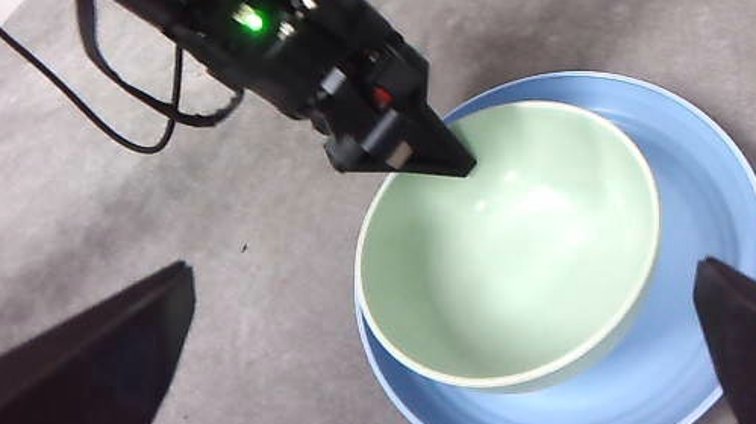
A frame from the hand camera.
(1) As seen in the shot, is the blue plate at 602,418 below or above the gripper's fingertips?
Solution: Below
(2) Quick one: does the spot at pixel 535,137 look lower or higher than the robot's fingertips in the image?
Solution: Higher
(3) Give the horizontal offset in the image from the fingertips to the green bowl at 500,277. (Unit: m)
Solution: 0.03 meters right
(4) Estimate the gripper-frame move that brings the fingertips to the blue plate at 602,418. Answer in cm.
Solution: 7 centimeters right, then 15 centimeters down, then 12 centimeters forward
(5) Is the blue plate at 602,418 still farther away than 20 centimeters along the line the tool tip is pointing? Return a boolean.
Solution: False
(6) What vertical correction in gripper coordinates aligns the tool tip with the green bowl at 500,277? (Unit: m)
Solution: 0.12 meters down
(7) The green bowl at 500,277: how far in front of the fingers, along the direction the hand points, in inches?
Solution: 7 inches
